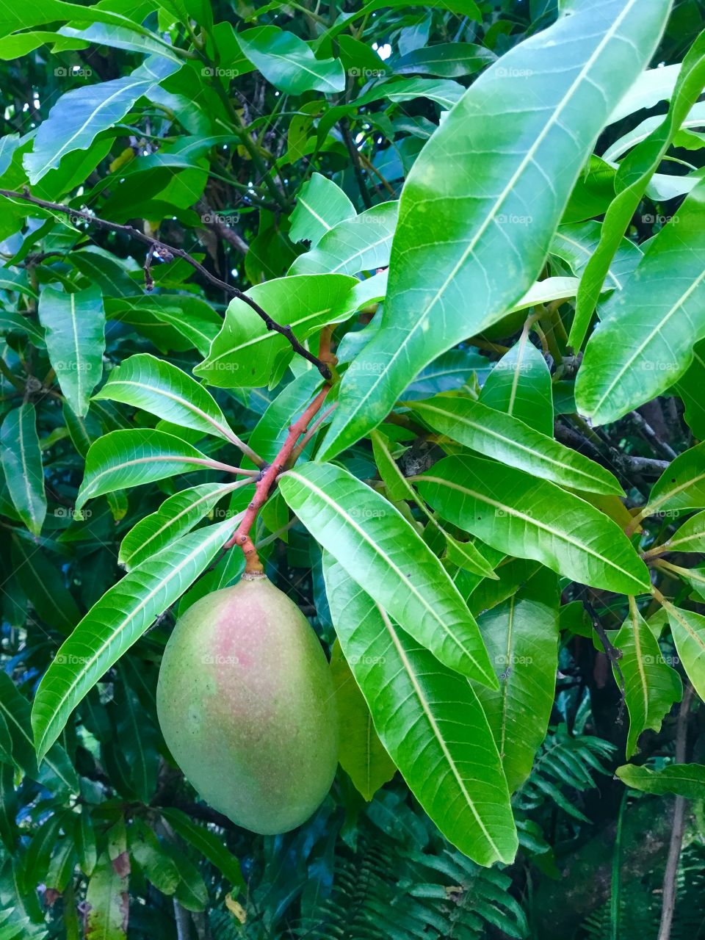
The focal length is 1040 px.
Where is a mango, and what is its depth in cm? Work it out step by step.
Location: (249, 706)
Opposite edges: (227, 587), (275, 832)
Span in the image = √((275 − 227)² + (832 − 587)²) = 250 px
Real span ≈ 11.1 cm
Distance from the camera = focal length × real span / span in the image = 1040 × 11.1 / 250 = 46.2 cm
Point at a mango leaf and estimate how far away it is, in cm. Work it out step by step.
Location: (425, 722)
Opposite edges: (326, 554), (507, 861)
Span in the image = √((507 − 326)² + (861 − 554)²) = 356 px
Real span ≈ 15.2 cm
Distance from the camera = focal length × real span / span in the image = 1040 × 15.2 / 356 = 44.4 cm
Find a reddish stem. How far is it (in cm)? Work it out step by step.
Location: (270, 483)
Opposite edges: (245, 570), (324, 385)
Span in the image = √((324 − 245)² + (570 − 385)²) = 201 px
Real span ≈ 9.3 cm
Distance from the camera = focal length × real span / span in the image = 1040 × 9.3 / 201 = 48.1 cm
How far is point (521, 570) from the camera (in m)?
0.505
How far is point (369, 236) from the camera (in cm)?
51.9
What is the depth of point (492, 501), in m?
0.478
